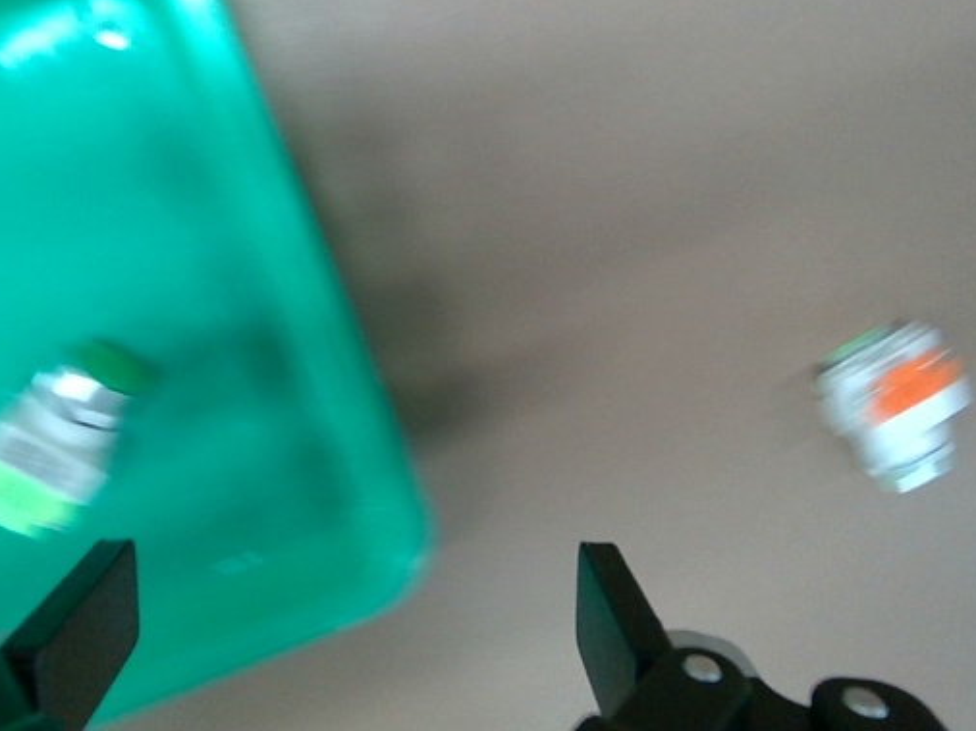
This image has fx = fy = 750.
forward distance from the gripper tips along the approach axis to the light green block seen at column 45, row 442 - 8.1 centimetres.
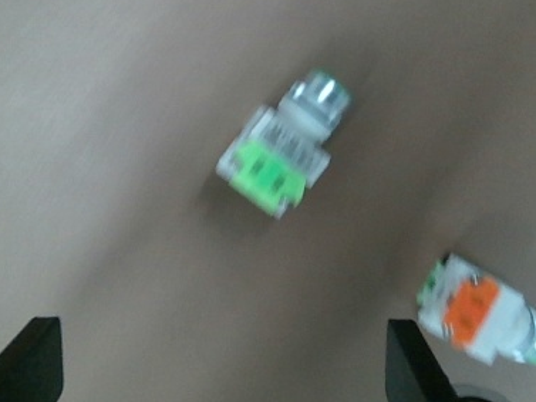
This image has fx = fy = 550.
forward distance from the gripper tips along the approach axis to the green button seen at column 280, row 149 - 8.9 centimetres.
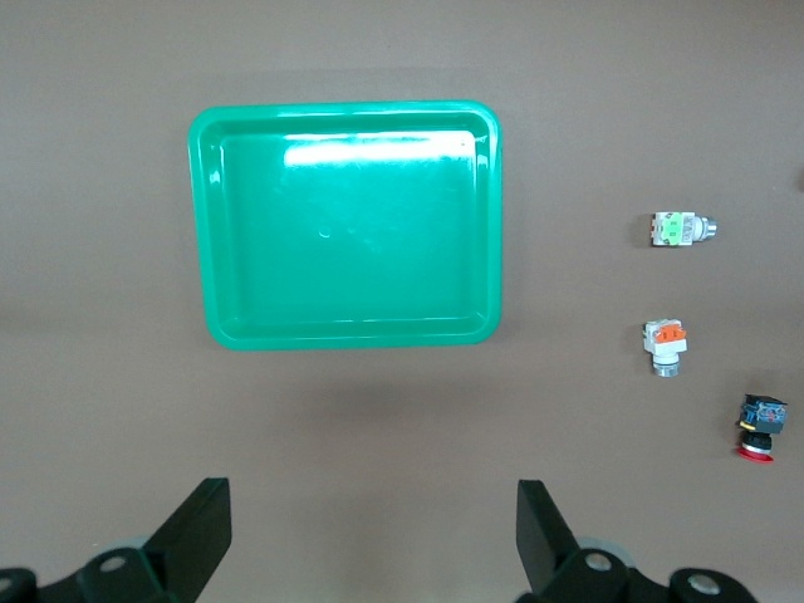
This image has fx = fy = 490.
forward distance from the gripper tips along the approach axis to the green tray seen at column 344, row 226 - 40.4 centimetres.
